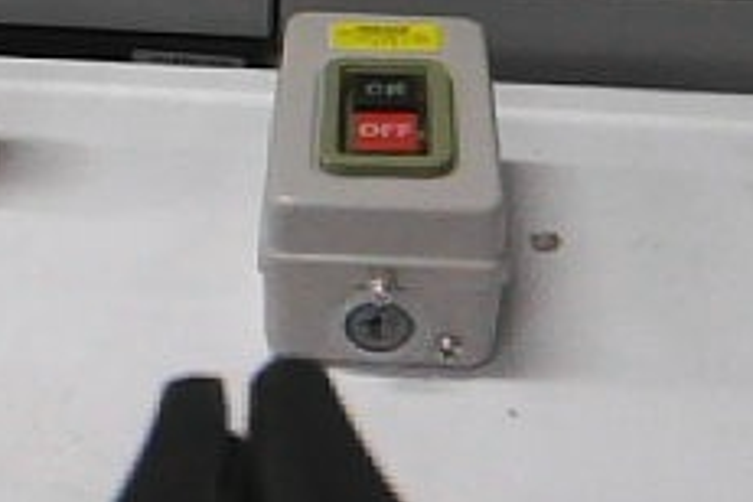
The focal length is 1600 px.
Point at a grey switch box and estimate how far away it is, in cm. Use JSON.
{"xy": [383, 252], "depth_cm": 38.1}
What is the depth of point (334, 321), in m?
0.391
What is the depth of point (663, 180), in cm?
47.8
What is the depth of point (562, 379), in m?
0.398
